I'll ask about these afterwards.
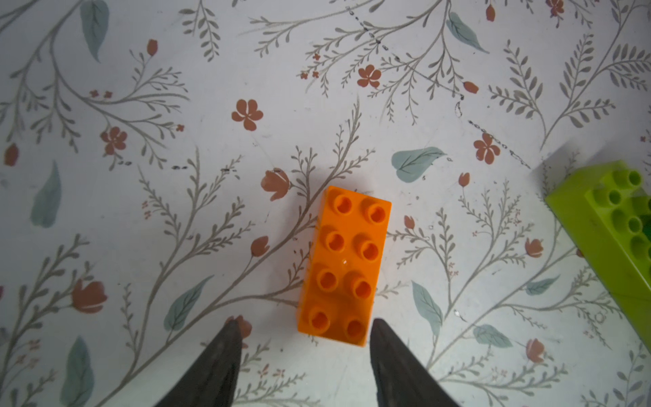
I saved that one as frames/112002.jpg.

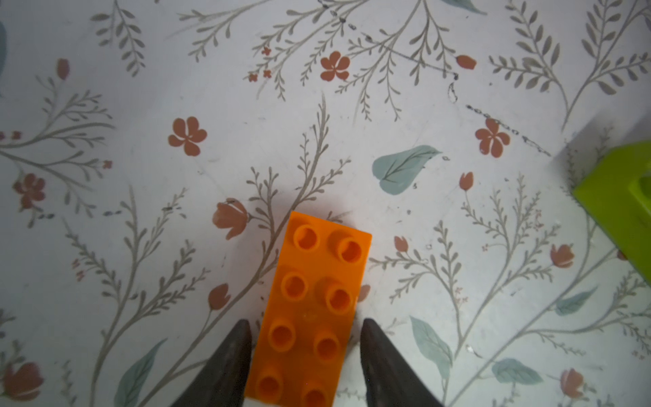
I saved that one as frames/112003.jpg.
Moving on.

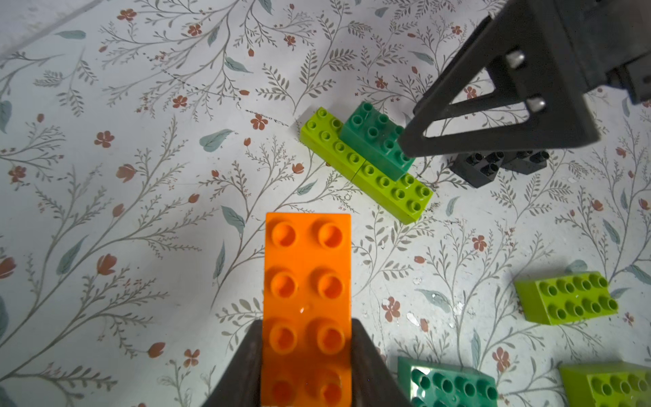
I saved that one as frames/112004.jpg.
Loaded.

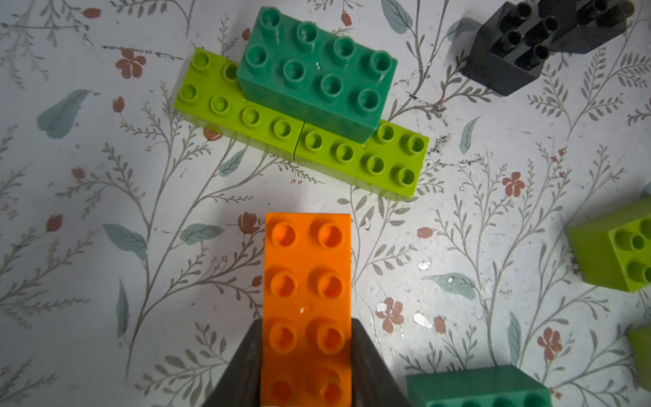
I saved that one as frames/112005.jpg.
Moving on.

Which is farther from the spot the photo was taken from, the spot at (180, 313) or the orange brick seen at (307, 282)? The spot at (180, 313) sits farther back.
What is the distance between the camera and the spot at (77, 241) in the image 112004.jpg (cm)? I'd say 18.5 cm.
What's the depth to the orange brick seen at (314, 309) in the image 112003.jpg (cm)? About 8.0 cm.
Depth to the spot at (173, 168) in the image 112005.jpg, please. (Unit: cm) Roughly 12.5 cm from the viewpoint.
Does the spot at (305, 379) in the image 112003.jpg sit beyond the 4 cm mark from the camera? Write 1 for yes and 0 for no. 1
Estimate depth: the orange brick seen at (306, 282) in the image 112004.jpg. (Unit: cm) Depth: 7.9 cm.
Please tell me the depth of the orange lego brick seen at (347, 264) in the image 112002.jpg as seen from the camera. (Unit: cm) It's 10.2 cm away.
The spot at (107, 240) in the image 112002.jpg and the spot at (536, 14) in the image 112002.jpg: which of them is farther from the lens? The more distant is the spot at (536, 14) in the image 112002.jpg.
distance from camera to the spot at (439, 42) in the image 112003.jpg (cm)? It's 10.7 cm away.
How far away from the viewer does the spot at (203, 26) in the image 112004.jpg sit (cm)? About 25.9 cm.
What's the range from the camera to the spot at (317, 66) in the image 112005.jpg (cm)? Its depth is about 9.8 cm.
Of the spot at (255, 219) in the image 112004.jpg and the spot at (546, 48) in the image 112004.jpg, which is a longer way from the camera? The farther one is the spot at (255, 219) in the image 112004.jpg.
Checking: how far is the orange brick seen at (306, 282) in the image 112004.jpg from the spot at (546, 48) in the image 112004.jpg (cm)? I'd say 12.4 cm.
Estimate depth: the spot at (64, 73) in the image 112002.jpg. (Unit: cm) Around 11.8 cm.
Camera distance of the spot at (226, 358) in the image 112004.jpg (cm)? About 17.0 cm.
